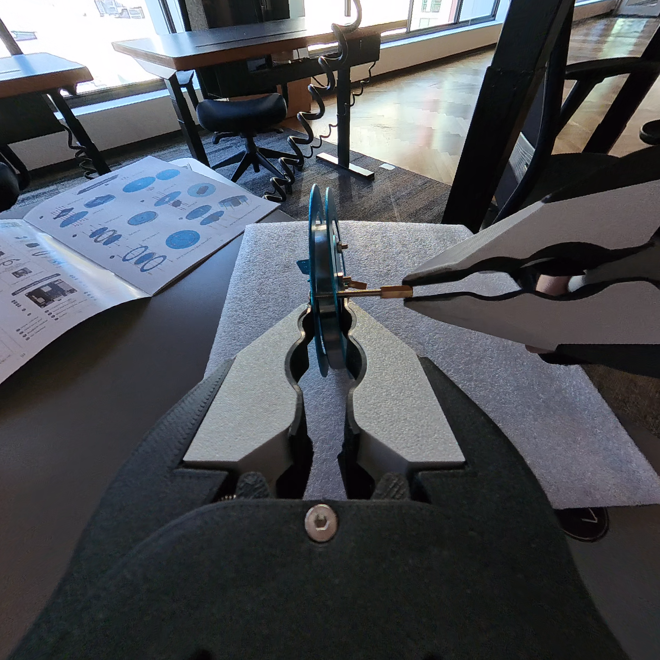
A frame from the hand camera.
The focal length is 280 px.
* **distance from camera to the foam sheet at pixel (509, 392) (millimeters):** 194
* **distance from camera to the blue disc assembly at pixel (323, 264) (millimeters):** 126
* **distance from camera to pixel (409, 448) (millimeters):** 67
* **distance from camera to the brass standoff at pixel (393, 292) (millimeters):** 134
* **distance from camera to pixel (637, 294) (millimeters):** 107
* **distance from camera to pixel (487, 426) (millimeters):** 72
